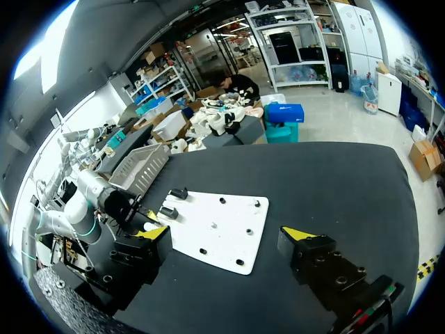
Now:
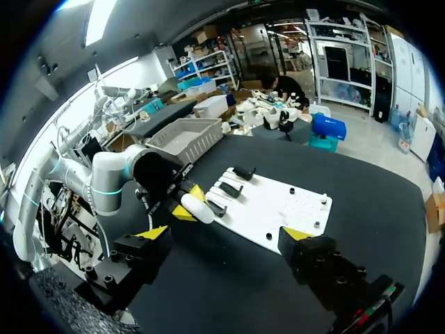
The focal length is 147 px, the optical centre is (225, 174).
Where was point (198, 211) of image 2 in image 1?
hidden
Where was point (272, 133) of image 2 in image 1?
[220, 139]
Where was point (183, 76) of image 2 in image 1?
[141, 100]
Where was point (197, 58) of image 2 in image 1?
[150, 79]
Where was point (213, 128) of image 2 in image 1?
[156, 154]
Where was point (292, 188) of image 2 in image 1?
[221, 198]
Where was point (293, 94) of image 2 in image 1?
[241, 92]
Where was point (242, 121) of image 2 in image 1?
[195, 134]
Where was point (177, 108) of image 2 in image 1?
[136, 136]
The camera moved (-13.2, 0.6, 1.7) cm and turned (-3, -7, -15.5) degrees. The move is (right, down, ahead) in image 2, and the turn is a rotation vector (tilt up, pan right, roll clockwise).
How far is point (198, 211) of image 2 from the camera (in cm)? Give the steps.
In image 1: hidden, so can't triangulate
Depth: about 19.4 cm
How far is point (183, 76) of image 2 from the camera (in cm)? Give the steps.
In image 1: (141, 100)
Lens distortion: too large to triangulate
Depth: about 373.7 cm
